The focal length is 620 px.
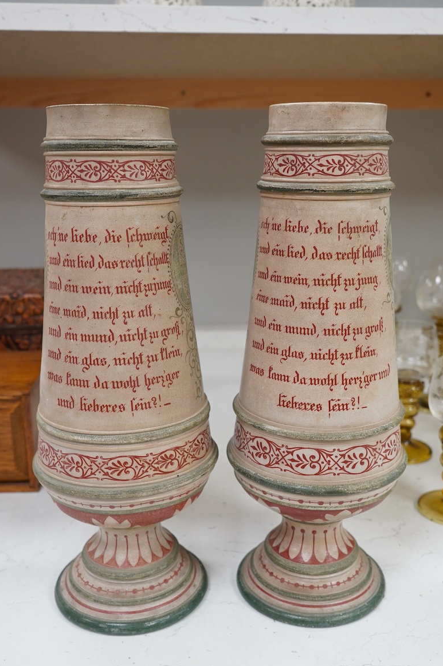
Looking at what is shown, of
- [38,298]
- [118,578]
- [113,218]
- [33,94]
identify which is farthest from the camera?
[33,94]

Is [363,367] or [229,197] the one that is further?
[229,197]

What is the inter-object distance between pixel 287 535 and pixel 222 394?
1.57 feet

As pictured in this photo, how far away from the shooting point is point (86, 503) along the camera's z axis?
0.53 metres

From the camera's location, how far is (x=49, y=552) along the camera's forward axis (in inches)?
27.4

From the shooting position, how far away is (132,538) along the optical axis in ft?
1.96

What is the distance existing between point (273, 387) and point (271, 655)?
0.80 feet

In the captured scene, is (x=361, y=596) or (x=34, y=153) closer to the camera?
(x=361, y=596)

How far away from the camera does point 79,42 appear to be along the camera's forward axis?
2.86 feet

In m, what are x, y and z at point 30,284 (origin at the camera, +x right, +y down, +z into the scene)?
(-0.31, -0.08, 1.02)

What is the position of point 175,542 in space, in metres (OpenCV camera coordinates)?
(-0.05, 0.22, 0.63)

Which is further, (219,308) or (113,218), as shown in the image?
(219,308)

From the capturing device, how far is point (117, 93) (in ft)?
3.91

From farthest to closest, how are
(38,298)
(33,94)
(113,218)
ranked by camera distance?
(33,94), (38,298), (113,218)

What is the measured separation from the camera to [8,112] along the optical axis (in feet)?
4.02

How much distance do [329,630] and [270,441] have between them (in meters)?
0.20

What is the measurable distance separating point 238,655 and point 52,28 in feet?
2.43

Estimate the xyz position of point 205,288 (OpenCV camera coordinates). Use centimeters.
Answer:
(-3, -9, 135)

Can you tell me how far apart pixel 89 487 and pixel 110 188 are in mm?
247

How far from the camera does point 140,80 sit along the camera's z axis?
1187mm

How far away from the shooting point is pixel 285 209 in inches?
20.1

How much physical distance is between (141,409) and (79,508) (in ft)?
0.35

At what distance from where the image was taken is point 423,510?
768 millimetres
